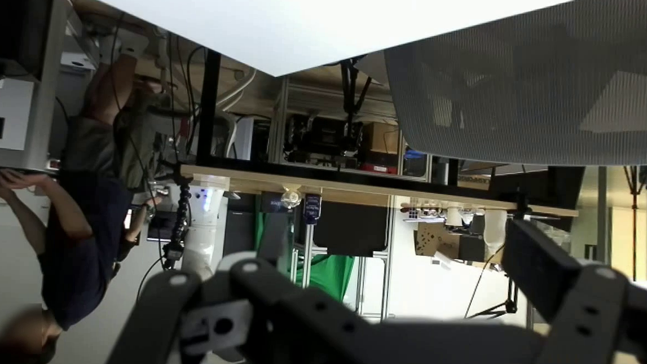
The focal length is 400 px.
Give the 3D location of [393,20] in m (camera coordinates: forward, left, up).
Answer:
(0.362, -0.062, 0.144)

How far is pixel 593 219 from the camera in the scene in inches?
161.39

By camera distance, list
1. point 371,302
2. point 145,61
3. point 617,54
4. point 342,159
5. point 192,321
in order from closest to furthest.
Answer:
point 192,321 → point 617,54 → point 145,61 → point 342,159 → point 371,302

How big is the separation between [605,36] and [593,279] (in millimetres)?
398

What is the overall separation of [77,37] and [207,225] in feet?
3.78

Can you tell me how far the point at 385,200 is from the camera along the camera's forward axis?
1583mm

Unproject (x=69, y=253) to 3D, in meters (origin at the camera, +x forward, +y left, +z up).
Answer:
(1.589, 1.004, -0.281)

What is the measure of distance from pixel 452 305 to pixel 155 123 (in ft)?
11.97

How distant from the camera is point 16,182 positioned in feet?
5.19

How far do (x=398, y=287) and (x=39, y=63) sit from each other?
3.76 meters

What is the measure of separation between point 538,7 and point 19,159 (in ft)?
5.79

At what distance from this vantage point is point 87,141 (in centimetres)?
172.8

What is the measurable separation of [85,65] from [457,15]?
2388 millimetres

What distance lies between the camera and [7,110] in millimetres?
1473

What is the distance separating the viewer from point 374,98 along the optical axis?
9.510 feet

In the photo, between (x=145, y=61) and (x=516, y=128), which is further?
(x=145, y=61)

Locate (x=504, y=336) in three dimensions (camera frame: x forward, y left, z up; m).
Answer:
(0.092, -0.041, -0.035)

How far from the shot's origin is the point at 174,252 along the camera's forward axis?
58.29 inches

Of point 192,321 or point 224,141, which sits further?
point 224,141

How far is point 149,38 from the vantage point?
2.03 metres

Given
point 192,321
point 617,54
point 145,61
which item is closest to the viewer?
point 192,321

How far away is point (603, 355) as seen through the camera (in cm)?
7.6
